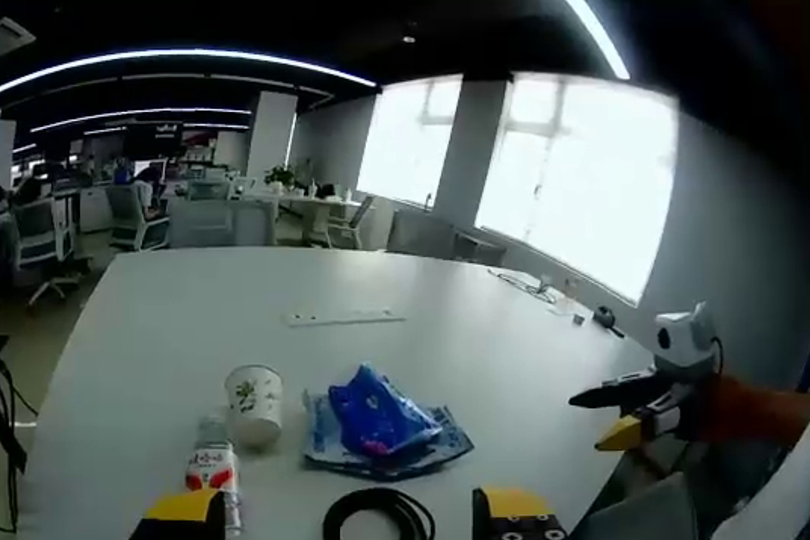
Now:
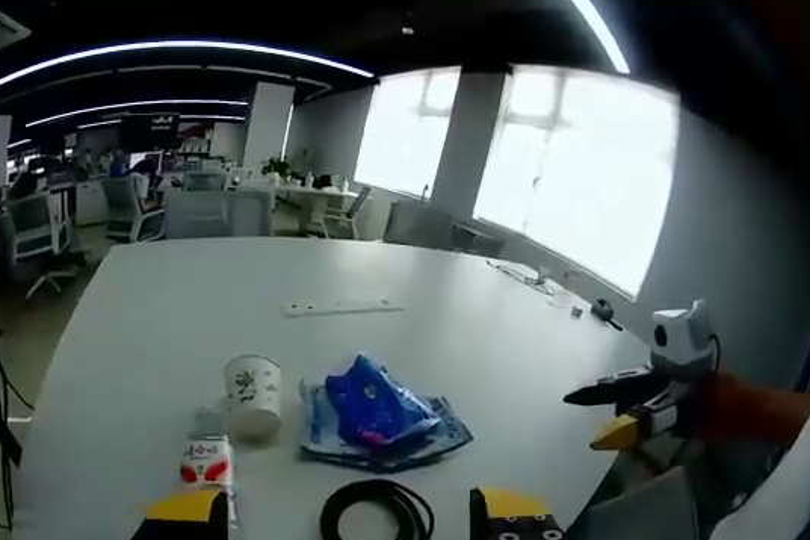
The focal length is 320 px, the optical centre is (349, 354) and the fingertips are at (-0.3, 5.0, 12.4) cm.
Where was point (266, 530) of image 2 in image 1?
[270, 537]
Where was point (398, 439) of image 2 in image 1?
[400, 448]
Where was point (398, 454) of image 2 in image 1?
[400, 463]
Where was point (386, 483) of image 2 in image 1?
[388, 491]
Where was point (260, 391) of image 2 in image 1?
[260, 400]
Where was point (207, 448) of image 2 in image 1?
[212, 456]
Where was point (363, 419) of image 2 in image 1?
[365, 429]
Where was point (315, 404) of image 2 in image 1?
[318, 414]
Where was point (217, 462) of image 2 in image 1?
[222, 470]
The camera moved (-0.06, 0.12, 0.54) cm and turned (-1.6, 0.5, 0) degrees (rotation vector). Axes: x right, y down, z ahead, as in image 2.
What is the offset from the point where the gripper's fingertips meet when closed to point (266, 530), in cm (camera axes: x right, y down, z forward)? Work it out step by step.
Match in image 1: (270, 537)
Lens distortion: too large to triangulate
Depth ≈ 25.8 cm
Right of the camera ≈ -7.7 cm
Down from the camera ≈ 16.3 cm
From the fingertips = (right, down, depth) - fingertips = (-7.7, 16.3, 25.8) - (-0.3, 5.0, 12.4) = (-7.4, 11.3, 13.4) cm
Between the fingers? no
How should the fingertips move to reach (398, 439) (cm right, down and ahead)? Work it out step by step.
Match in image 1: (400, 448)
Lens distortion: small
With the camera's turn undone = (400, 448) rotated by (1.6, -0.5, 0) degrees = (397, 438)
Parallax in x = 397 - 398 = -1 px, too small to triangulate
Depth ≈ 35.2 cm
Right of the camera ≈ 5.6 cm
Down from the camera ≈ 9.6 cm
From the fingertips = (right, down, depth) - fingertips = (5.6, 9.6, 35.2) - (-0.3, 5.0, 12.4) = (5.9, 4.6, 22.8) cm
Between the fingers? no
